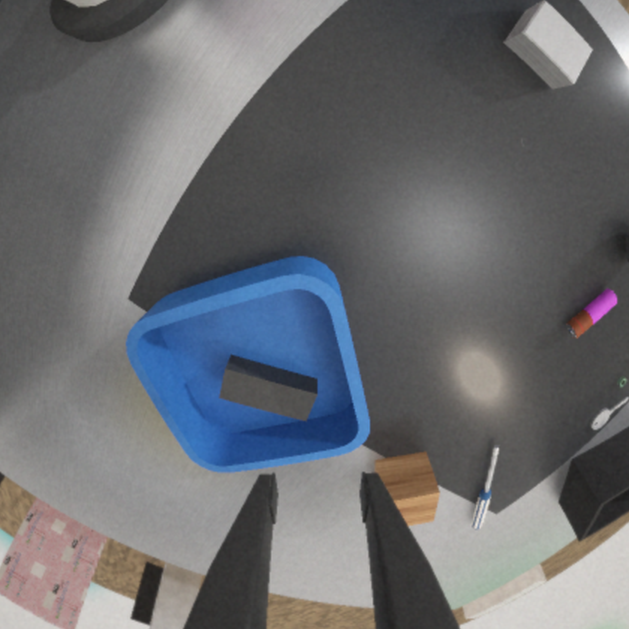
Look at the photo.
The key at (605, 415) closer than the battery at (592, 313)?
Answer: no
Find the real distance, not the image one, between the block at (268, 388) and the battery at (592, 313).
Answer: ~24.3 cm
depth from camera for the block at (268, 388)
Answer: ~19.9 cm
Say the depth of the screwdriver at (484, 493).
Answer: ~27.0 cm
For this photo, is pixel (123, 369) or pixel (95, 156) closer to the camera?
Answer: pixel (95, 156)
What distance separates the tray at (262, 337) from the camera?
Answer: ~20.5 cm
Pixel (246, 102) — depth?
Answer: ~15.3 cm
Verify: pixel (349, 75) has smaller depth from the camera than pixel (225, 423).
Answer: yes
